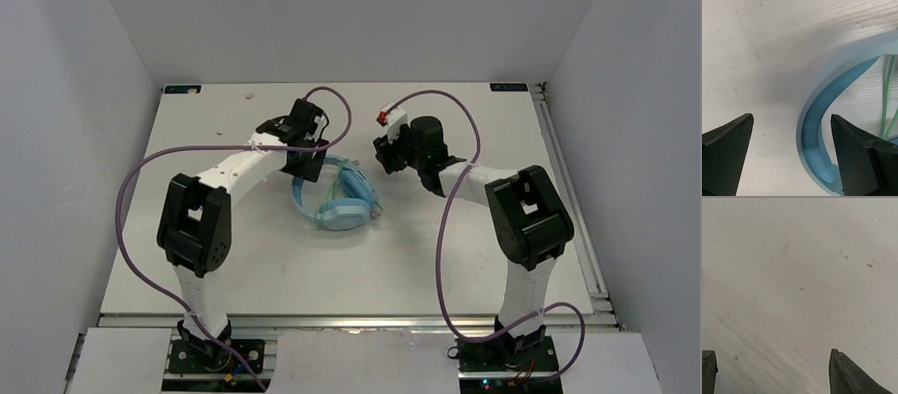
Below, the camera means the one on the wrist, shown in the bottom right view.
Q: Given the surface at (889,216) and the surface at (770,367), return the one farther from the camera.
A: surface at (889,216)
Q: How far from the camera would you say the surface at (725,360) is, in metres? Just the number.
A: 0.208
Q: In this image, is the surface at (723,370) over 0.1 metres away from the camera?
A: Yep
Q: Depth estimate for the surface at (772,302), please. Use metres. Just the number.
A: 0.221
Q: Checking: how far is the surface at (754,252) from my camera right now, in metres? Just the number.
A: 0.227
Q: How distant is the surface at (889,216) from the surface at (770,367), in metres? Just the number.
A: 0.123
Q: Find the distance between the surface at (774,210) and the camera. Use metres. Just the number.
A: 0.237
